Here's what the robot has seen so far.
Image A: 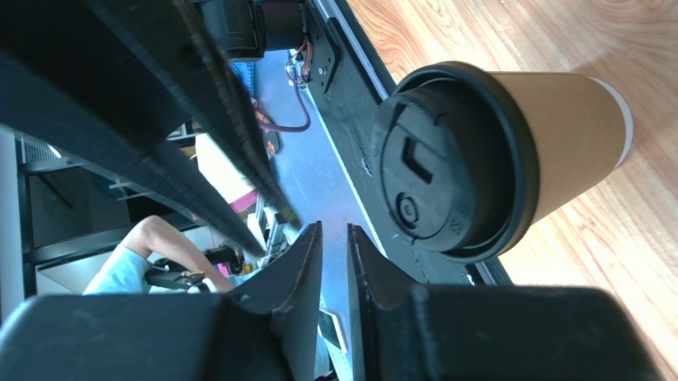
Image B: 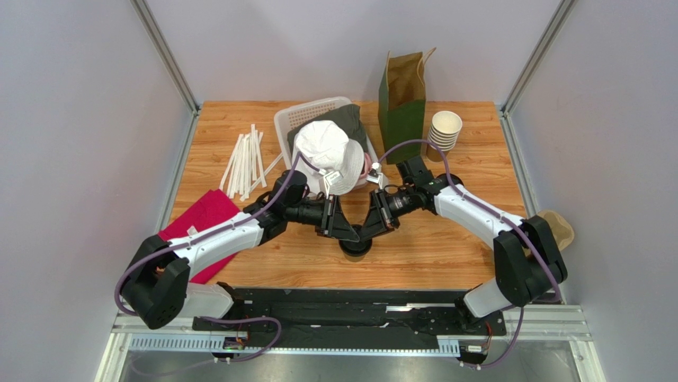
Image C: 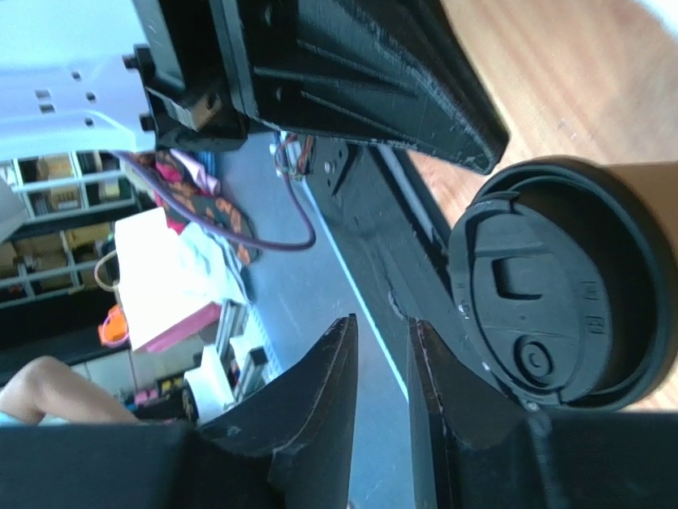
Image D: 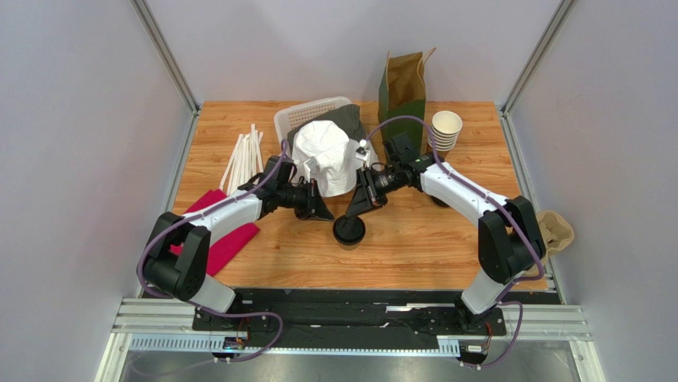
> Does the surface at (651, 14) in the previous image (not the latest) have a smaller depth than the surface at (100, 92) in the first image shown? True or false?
False
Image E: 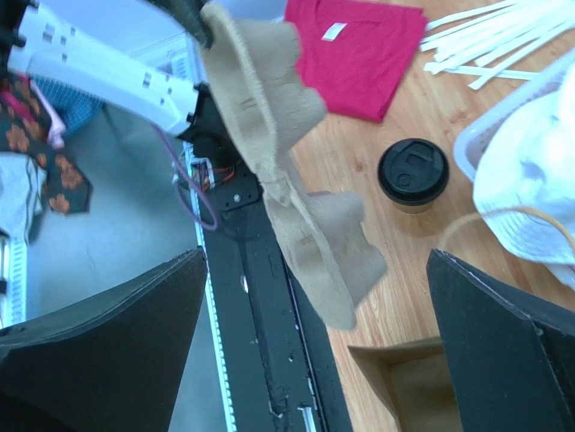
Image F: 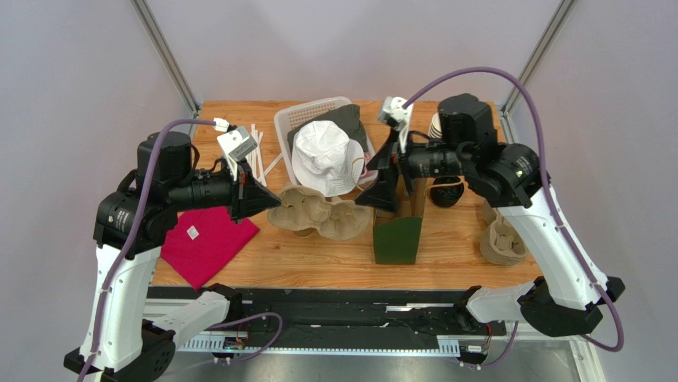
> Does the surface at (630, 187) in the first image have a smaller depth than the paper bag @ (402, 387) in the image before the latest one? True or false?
True
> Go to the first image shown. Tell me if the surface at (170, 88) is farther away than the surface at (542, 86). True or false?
False
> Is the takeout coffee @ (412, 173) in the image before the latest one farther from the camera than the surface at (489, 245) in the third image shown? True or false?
True
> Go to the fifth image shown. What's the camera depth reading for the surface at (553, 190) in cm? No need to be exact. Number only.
33
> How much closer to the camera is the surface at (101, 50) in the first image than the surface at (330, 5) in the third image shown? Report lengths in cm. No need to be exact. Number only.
4
